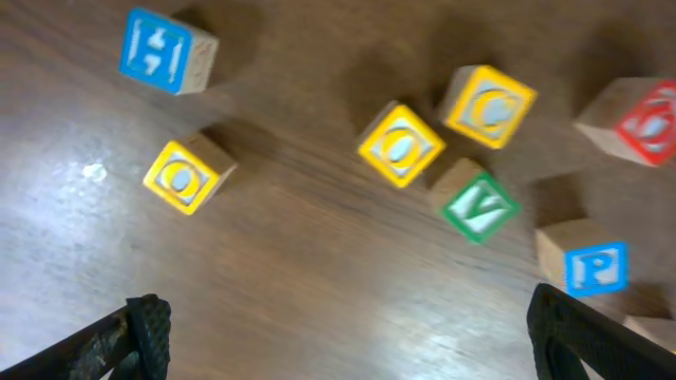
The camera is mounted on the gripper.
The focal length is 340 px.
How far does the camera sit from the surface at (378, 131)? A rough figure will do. 16 cm.
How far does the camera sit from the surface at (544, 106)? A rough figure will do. 19 cm.
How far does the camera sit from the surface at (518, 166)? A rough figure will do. 20 cm.
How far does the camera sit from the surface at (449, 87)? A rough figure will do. 18 cm.
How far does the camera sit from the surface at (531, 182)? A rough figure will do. 20 cm.
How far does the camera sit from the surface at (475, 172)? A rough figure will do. 17 cm.
